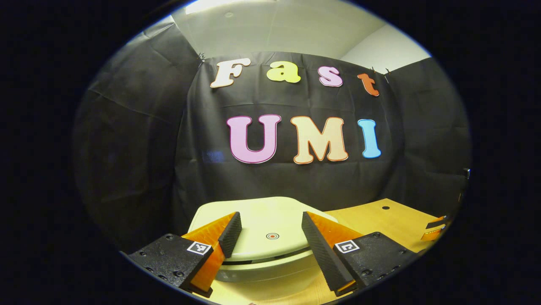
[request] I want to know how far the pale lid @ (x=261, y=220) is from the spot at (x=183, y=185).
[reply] 74.8 cm.
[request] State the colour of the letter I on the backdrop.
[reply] The letter I is light blue.
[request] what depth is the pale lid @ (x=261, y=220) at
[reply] 16.4 cm.
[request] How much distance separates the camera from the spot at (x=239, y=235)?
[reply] 12.4 cm.
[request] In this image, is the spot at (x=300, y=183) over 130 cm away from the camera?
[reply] No.
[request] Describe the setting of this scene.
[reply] It is an indoor space with a tan work surface enclosed by black sheeting, with a light ceiling above.
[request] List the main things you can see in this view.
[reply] There are two black gripper fingers with orange inner parts and square markers, a pale rounded appliance or container, a tan surface, and large colourful letters on a dark backdrop.
